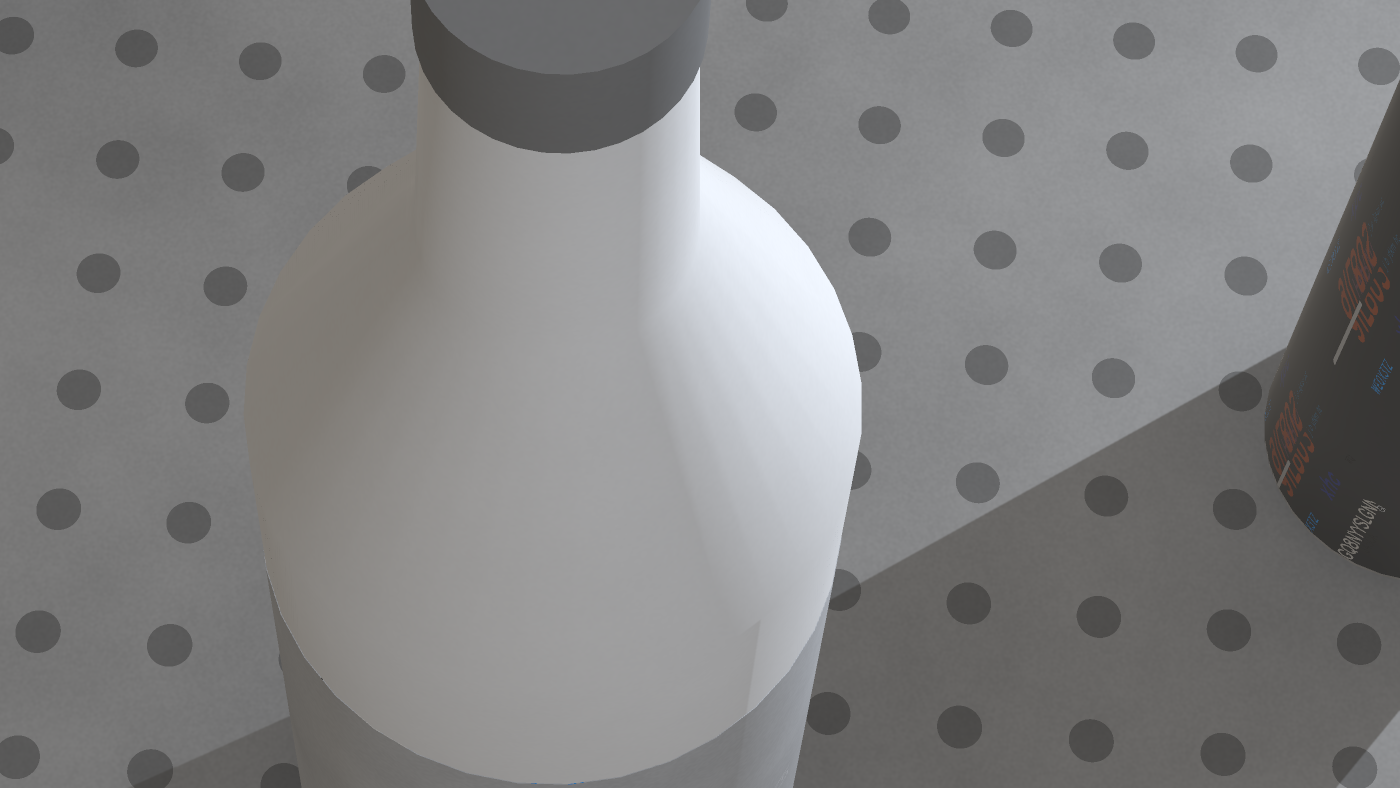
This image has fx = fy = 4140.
closest between the spot at <95, 242> and the spot at <469, 204> - The spot at <469, 204>
deeper object, the spot at <583, 134> vs the spot at <708, 616> - The spot at <708, 616>
farther from lens, the spot at <572, 297> or the spot at <279, 53> - The spot at <279, 53>
distance between the spot at <708, 616> and the spot at <583, 134> - 10 centimeters
the spot at <817, 707> camera distance - 69 centimeters
dist the spot at <95, 242> to the spot at <817, 707> - 15 centimeters
